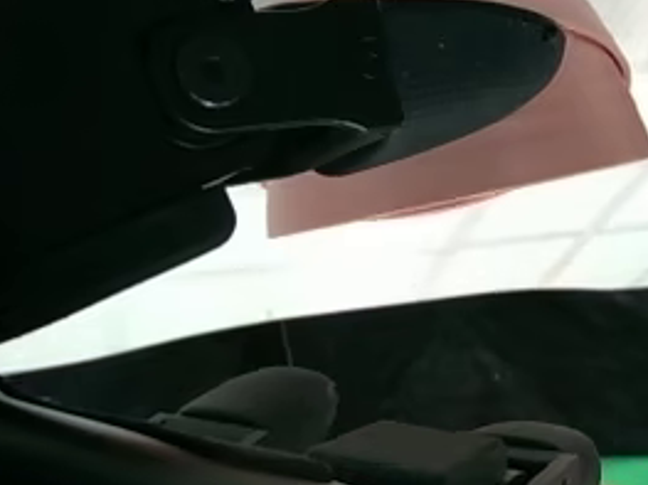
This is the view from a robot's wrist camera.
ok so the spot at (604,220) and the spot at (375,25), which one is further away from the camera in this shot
The spot at (604,220) sits farther back.
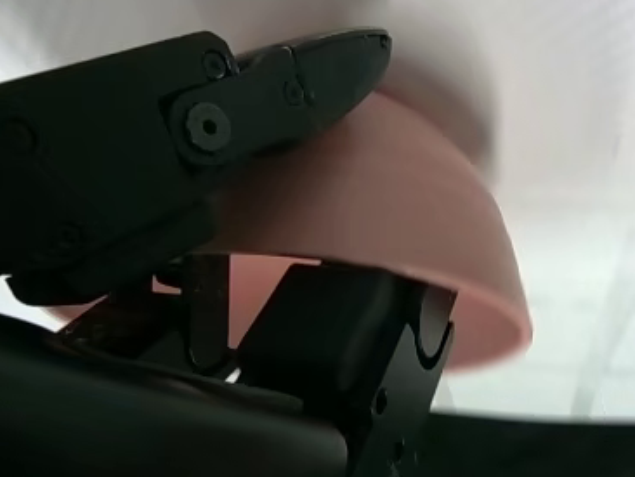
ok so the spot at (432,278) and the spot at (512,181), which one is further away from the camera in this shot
The spot at (512,181) sits farther back.
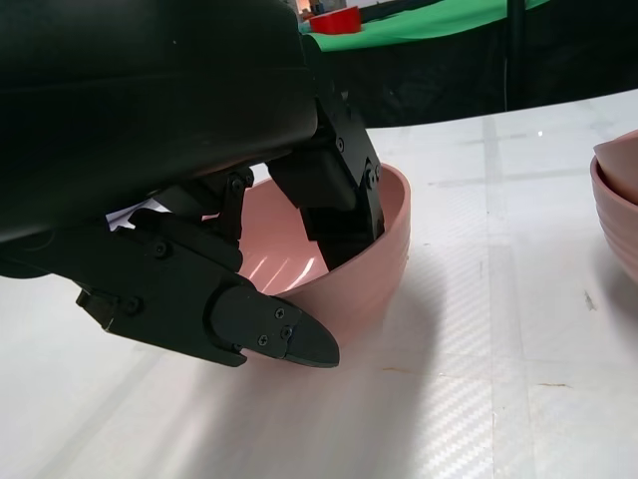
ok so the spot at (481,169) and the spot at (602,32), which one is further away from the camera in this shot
The spot at (602,32) sits farther back.
